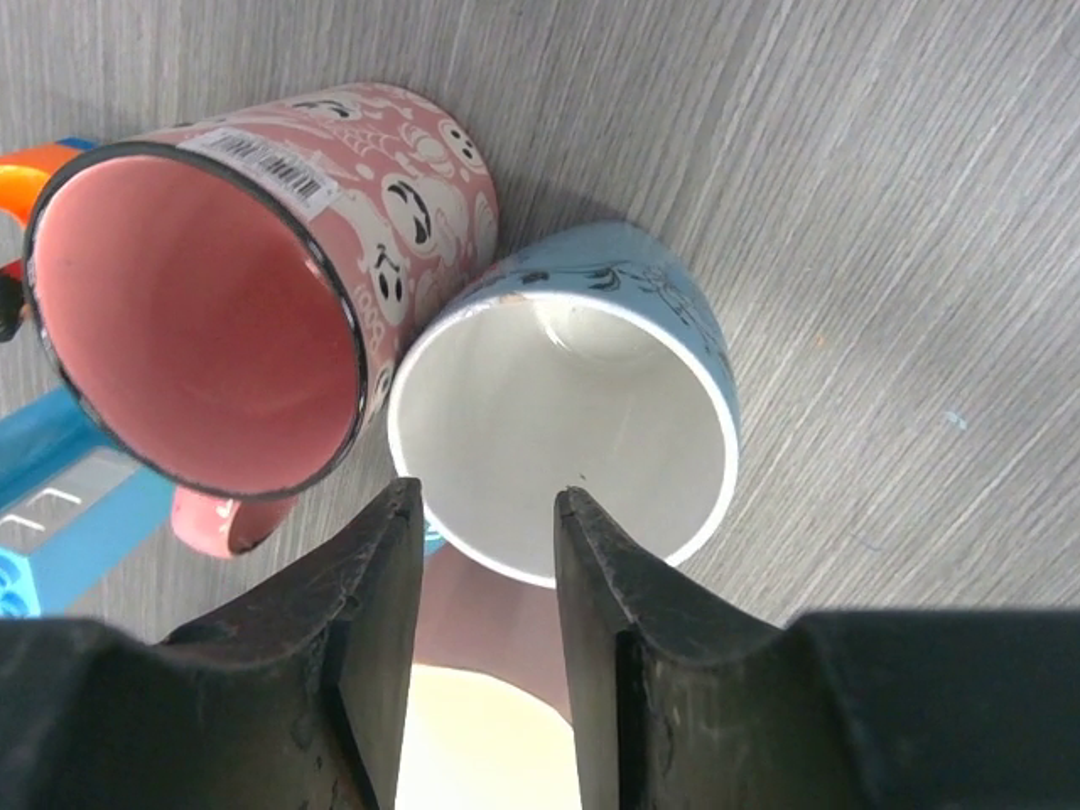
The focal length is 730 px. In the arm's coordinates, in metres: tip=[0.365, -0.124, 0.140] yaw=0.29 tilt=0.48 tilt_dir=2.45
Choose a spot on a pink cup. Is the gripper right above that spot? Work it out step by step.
Pink cup: at (259, 240)
Going straight down, the gripper lands at: (591, 307)
Gap right in the image ≈ -0.091 m
Gap up in the image ≈ 0.031 m
Image right, in the arm's axes = (cos(yaw), sin(yaw)) = (cos(0.29), sin(0.29)) = (0.958, 0.286)
Image up, in the arm's axes = (-sin(yaw), cos(yaw)) = (-0.286, 0.958)
Move = gap right × image right + gap up × image up = -0.091 × (0.958, 0.286) + 0.031 × (-0.286, 0.958) = (-0.096, 0.004) m
Goal = tip + move = (0.365, -0.124) + (-0.096, 0.004) = (0.269, -0.120) m
Distance to move = √((-0.096)² + 0.004²) = 0.096 m
Lined up (within 0.02 m)? 0.096 ≥ 0.02, so no
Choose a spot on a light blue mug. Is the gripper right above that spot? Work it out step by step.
Light blue mug: at (561, 388)
Going straight down, the gripper lands at: (591, 307)
Gap right in the image ≈ -0.006 m
Gap up in the image ≈ -0.022 m
Image right, in the arm's axes = (cos(yaw), sin(yaw)) = (cos(0.29), sin(0.29)) = (0.958, 0.286)
Image up, in the arm's axes = (-sin(yaw), cos(yaw)) = (-0.286, 0.958)
Move = gap right × image right + gap up × image up = -0.006 × (0.958, 0.286) + (-0.022) × (-0.286, 0.958) = (0.001, -0.023) m
Goal = tip + move = (0.365, -0.124) + (0.001, -0.023) = (0.366, -0.147) m
Distance to move = √(0.001² + (-0.023)²) = 0.023 m
Lined up (within 0.02 m)? 0.023 ≥ 0.02, so no
